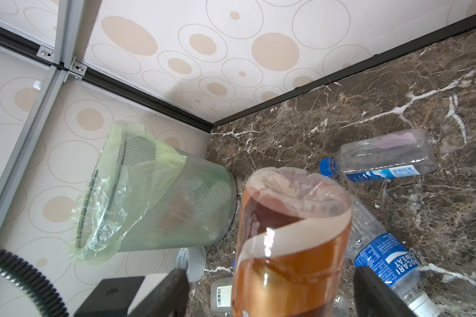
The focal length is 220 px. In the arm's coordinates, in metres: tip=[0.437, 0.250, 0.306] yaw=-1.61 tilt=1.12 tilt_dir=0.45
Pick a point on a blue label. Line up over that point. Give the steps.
Blue label: pixel (385, 256)
Where the gripper would land: (271, 278)
Gap right in the picture ~ -0.025 m (as if seen from straight overhead; perspective puts the point's pixel right of the landing spot)
Gap up in the picture ~ 0.014 m
Picture right, in the arm's axes = (cos(yaw), sin(yaw)) = (cos(-1.61), sin(-1.61)) = (-0.039, -0.999)
Picture up, in the arm's axes = (-sin(yaw), cos(yaw)) = (0.999, -0.039)
Move = gap right * picture right + gap up * picture up = -0.025 * (-0.039, -0.999) + 0.014 * (0.999, -0.039) = (0.015, 0.024) m
Target = tip + move = (0.437, 0.250) + (0.015, 0.024) = (0.452, 0.274) m
Length of the move = sqrt(0.015**2 + 0.024**2) = 0.028 m
Lined up before the move (within 0.02 m)? 0.028 >= 0.02, so no
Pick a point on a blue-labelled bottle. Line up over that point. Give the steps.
Blue-labelled bottle: pixel (394, 156)
Where the gripper would land: (271, 278)
Gap right in the picture ~ 0.011 m
Gap up in the picture ~ 0.129 m
Picture right, in the arm's axes = (cos(yaw), sin(yaw)) = (cos(-1.61), sin(-1.61)) = (-0.039, -0.999)
Picture up, in the arm's axes = (-sin(yaw), cos(yaw)) = (0.999, -0.039)
Move = gap right * picture right + gap up * picture up = 0.011 * (-0.039, -0.999) + 0.129 * (0.999, -0.039) = (0.128, -0.016) m
Target = tip + move = (0.437, 0.250) + (0.128, -0.016) = (0.565, 0.234) m
Length of the move = sqrt(0.128**2 + (-0.016)**2) = 0.129 m
Lined up before the move (within 0.02 m)? 0.129 >= 0.02, so no
